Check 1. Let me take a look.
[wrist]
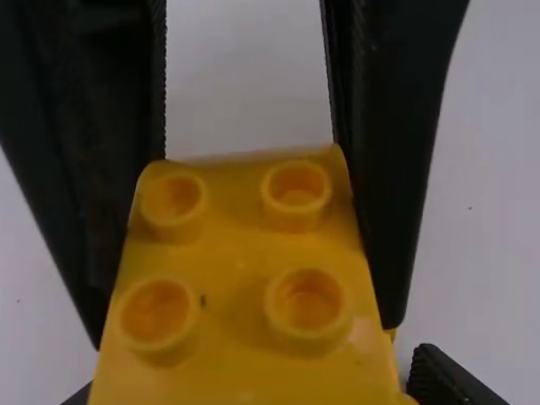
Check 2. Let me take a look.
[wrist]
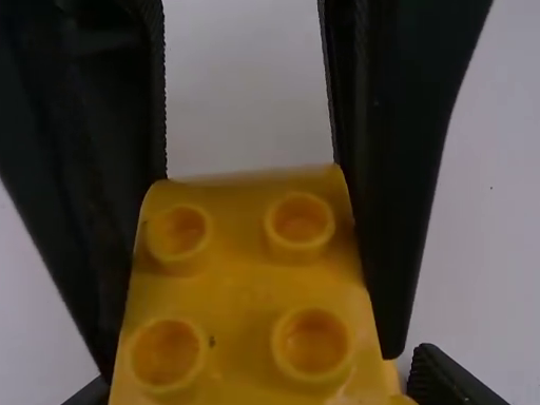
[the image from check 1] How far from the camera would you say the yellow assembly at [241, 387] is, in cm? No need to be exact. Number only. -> 5
